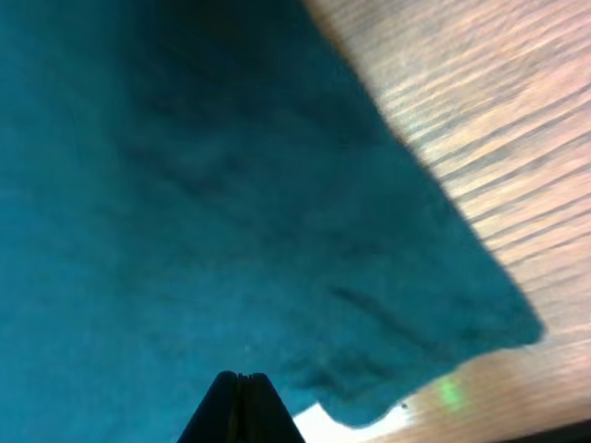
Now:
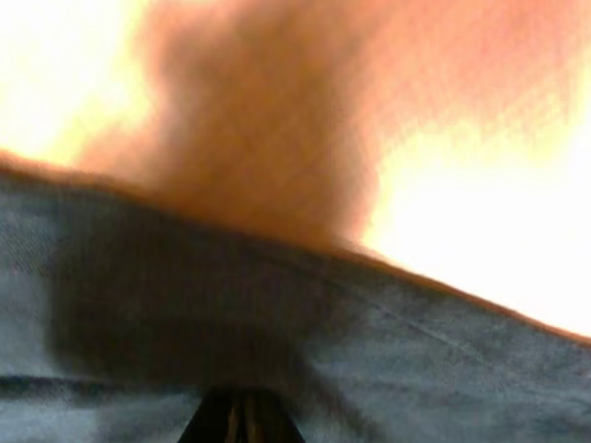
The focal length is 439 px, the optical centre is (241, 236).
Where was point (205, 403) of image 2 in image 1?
on the gripper
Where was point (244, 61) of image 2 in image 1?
out of view
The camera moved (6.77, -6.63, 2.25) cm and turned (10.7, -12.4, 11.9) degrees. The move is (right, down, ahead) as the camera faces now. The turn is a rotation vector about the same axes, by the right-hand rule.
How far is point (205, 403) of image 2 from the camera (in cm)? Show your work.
Same point in image 1: it moves with the camera, so can't triangulate
Depth ≈ 7.6 cm
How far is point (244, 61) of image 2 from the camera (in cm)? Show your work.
Same point in image 1: out of view, so can't triangulate
Depth ≈ 6.5 cm
